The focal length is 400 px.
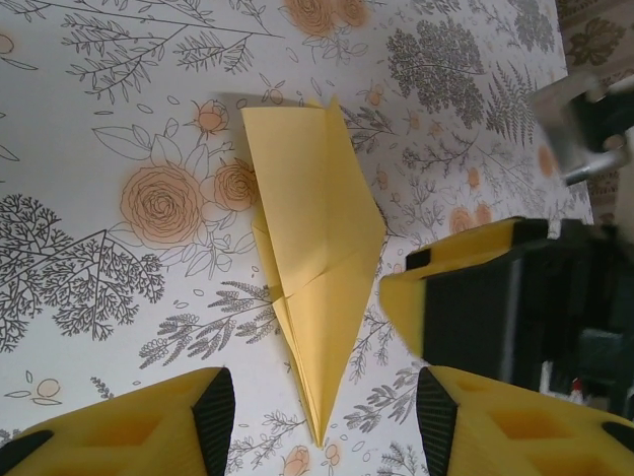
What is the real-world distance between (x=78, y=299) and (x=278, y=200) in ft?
0.36

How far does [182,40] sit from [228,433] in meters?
0.20

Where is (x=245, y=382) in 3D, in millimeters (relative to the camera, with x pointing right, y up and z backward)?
(-38, -77, -211)

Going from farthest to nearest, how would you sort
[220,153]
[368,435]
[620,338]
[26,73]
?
[368,435] → [220,153] → [26,73] → [620,338]

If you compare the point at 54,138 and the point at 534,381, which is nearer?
the point at 534,381

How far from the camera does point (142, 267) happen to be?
0.605 ft

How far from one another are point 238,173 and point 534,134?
404 millimetres

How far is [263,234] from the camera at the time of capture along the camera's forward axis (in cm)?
22.6

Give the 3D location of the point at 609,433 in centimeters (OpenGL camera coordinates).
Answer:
(4.5, -3.0, -6.0)

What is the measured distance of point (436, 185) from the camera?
33.6 centimetres

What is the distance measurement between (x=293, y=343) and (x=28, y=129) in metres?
0.16

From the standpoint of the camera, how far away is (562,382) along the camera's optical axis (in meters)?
0.16

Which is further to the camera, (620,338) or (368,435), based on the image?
(368,435)

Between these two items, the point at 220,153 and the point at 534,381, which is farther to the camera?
the point at 220,153

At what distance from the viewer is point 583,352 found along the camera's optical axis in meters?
0.14

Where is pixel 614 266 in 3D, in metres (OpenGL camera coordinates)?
(0.104, -0.010, -0.137)

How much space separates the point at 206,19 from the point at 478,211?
0.28 metres

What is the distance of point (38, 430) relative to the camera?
64mm

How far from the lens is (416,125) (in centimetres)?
32.7

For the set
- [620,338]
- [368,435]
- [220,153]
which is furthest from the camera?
[368,435]

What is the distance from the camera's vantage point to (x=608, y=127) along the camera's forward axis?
143mm

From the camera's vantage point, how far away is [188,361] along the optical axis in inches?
7.59

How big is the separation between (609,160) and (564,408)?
0.379 feet
